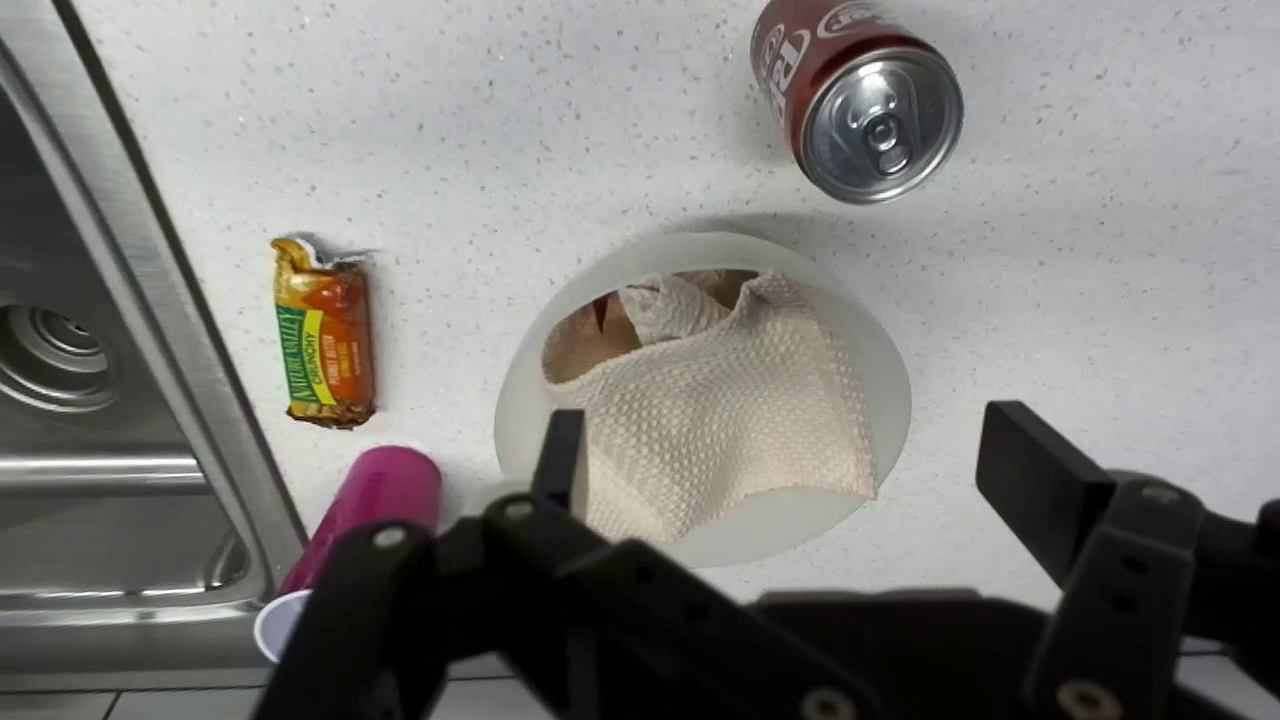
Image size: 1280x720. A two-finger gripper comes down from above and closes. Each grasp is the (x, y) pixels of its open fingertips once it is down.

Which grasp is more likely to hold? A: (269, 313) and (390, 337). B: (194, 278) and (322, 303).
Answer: A

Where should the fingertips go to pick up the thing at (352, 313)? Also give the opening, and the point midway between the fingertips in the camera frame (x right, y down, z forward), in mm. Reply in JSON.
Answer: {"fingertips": [[269, 324], [391, 340]], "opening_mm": 64, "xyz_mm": [-174, -11, 402]}

